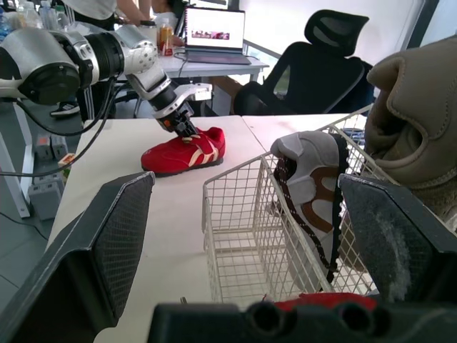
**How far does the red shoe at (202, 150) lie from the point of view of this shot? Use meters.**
around 0.521 meters

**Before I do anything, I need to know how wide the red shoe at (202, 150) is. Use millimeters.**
around 63 millimeters

